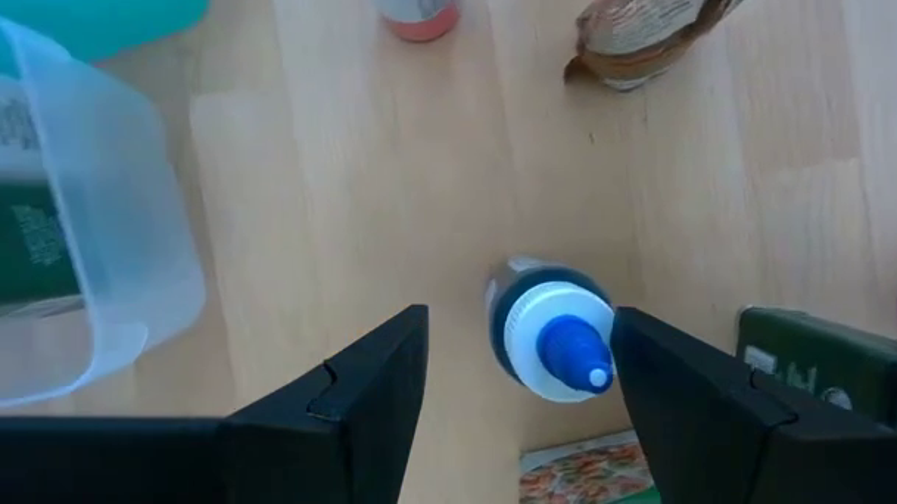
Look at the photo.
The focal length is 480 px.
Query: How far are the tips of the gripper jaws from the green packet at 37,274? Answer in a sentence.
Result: The distance separating the green packet at 37,274 from the fingertips is 15.2 cm.
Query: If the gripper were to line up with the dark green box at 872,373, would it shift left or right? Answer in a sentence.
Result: To center on the dark green box at 872,373, the arm must translate right.
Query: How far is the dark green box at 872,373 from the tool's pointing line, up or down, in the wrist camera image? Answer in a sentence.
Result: In the gripper frame, the vertical correction needed to align with the dark green box at 872,373 is 2.1 cm down.
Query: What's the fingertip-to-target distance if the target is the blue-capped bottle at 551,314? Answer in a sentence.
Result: The Euclidean distance from the gripper fingertips to the blue-capped bottle at 551,314 is 0.8 cm.
